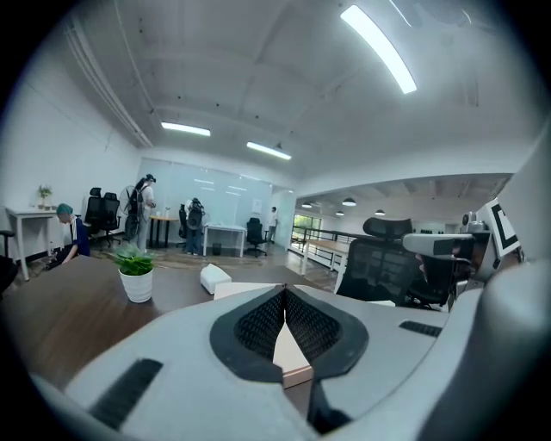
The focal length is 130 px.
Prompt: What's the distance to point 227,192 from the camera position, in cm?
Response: 374.4 centimetres.

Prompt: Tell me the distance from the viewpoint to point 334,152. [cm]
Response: The depth is 343.5 centimetres.

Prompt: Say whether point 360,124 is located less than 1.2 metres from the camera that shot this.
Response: No

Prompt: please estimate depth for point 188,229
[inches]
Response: Point 188,229 sits about 106.7 inches away.

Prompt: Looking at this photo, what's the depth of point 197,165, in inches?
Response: 131.1 inches or so.

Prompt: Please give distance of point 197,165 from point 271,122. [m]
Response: About 2.475 metres, straight-line.

